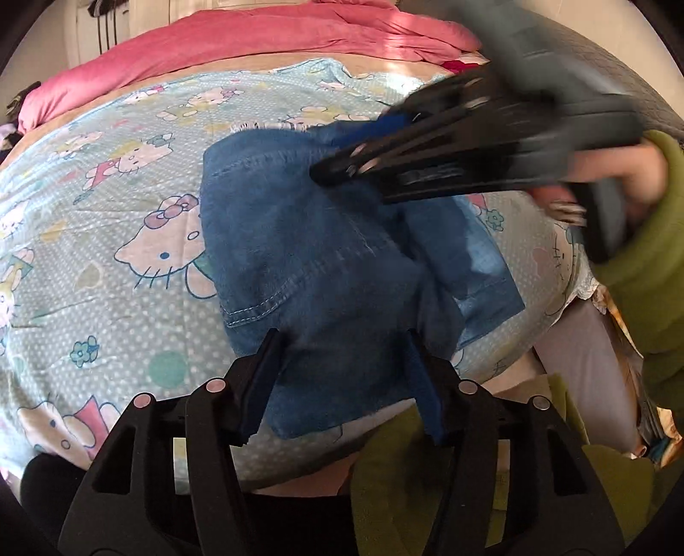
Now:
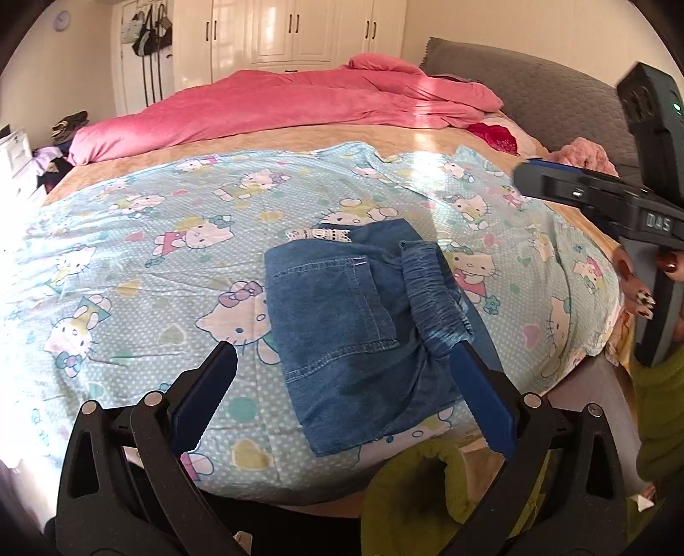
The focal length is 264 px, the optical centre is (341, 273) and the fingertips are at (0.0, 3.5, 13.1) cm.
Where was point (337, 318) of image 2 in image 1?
[301, 225]
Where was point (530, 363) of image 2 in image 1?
[541, 294]
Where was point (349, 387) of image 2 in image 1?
[324, 328]
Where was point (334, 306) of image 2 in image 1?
[296, 210]
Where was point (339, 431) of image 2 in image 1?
[313, 400]
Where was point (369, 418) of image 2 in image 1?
[360, 379]
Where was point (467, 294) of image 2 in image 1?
[465, 204]
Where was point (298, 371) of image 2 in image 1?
[251, 311]
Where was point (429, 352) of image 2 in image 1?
[437, 277]
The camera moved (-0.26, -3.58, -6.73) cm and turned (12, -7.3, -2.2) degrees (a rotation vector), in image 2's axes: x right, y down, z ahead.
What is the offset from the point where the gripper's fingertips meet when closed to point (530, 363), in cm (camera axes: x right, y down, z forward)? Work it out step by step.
Same point in image 1: (541, 294)
Lens distortion: large, but it has little effect on this depth
Corrected for the turn = (541, 294) rotated by (-12, 7.3, 2.2) degrees = (609, 368)
Shift in x = 609 − 530 = 79 px
Pixels from centre = 609 − 341 = 268 px
Depth = (focal length × move right − pixels from centre × move ahead) ÷ shift = (264 × (-0.26) − 268 × (-6.73)) ÷ 79 = (-68.64 − (-1803.64)) ÷ 79 = 1735 ÷ 79 = 22.0 cm
Right of the camera ≈ 20.5 cm
Down from the camera ≈ 9.7 cm
Offset = (right, down, depth) − fingertips = (20.5, 9.7, 22.0) − (0.0, 3.5, 13.1) = (20.5, 6.2, 8.9) cm
Between the fingers? no
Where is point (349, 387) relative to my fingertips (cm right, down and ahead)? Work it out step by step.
Same point in image 1: (324, 328)
Lens distortion: small
Corrected for the turn = (324, 328) rotated by (-12, 7.3, 2.2) degrees = (354, 389)
Shift in x = 354 − 349 = 5 px, too small to triangulate
Depth ≈ 16.2 cm
Right of the camera ≈ 0.5 cm
Down from the camera ≈ 7.5 cm
Offset = (right, down, depth) − fingertips = (0.5, 7.5, 16.2) − (0.0, 3.5, 13.1) = (0.5, 4.0, 3.1) cm
Between the fingers? no
